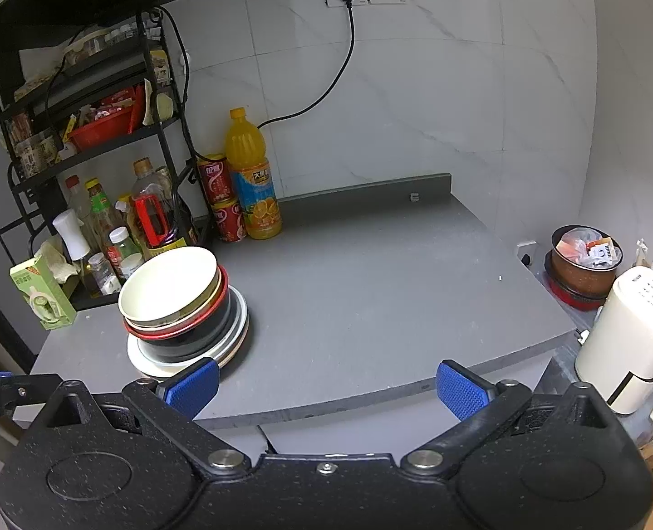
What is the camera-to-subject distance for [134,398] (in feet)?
0.236

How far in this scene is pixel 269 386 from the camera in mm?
416

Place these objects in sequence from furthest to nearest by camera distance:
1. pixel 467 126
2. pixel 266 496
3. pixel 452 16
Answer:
1. pixel 467 126
2. pixel 452 16
3. pixel 266 496

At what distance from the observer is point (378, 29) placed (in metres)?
0.579

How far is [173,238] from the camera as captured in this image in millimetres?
571

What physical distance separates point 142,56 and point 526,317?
835 mm

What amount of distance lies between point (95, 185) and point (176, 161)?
19.1 cm

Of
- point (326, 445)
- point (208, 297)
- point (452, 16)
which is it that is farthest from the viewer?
point (452, 16)

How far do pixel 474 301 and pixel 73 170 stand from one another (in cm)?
89.7

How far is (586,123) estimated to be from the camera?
735 mm

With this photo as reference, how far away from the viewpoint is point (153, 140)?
63.7cm

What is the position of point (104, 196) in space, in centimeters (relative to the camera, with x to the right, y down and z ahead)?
(-44.9, -14.3, 56.7)

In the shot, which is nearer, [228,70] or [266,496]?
[266,496]

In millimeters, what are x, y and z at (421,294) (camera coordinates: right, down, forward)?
(151, 47, 521)

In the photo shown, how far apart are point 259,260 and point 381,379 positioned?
1.190 feet

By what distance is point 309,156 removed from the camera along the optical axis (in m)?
0.728

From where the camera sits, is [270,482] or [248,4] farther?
[248,4]

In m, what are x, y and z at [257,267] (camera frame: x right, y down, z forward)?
(-0.134, 0.004, 0.646)

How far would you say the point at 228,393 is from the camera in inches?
16.26

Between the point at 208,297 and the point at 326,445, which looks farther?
the point at 326,445

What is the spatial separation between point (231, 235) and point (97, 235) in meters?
0.305

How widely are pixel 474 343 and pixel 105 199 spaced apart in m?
0.710

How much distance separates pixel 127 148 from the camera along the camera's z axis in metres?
0.631
